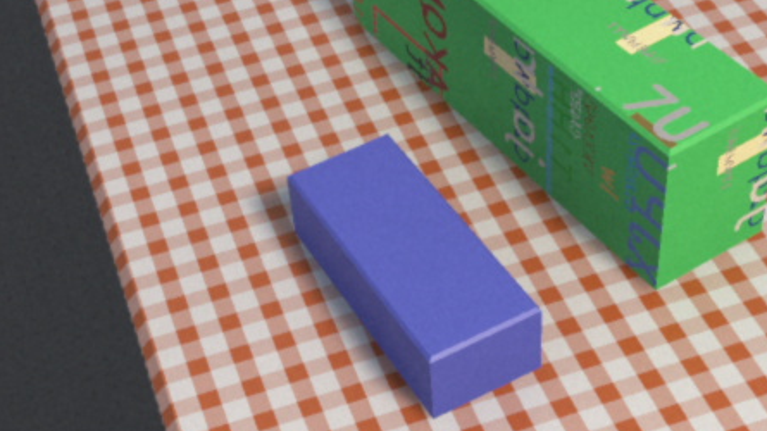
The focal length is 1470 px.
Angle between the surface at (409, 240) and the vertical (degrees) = 90
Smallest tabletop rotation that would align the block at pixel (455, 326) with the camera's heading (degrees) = 25
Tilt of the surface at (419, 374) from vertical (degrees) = 0
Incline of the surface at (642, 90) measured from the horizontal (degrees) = 0
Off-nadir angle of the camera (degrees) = 45
